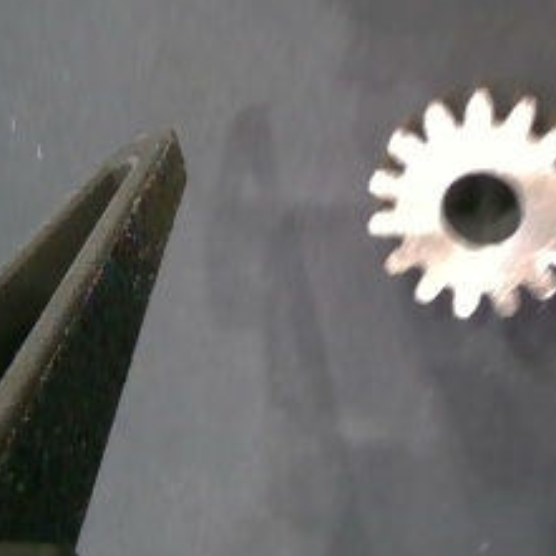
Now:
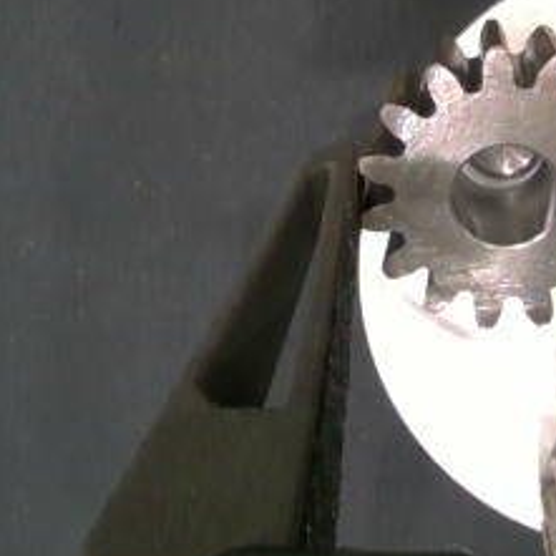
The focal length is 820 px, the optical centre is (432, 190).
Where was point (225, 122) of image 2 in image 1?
out of view
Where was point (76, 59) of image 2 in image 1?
out of view
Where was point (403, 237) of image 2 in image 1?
on the gripper
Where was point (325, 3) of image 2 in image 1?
out of view
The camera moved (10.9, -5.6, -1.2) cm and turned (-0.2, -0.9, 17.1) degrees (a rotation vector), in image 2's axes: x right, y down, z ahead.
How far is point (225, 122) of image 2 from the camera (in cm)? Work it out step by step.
Match in image 1: out of view, so can't triangulate
Depth by eye ≈ 16.7 cm
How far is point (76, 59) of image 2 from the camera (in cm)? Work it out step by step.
Match in image 1: out of view, so can't triangulate
Depth by eye ≈ 16.4 cm
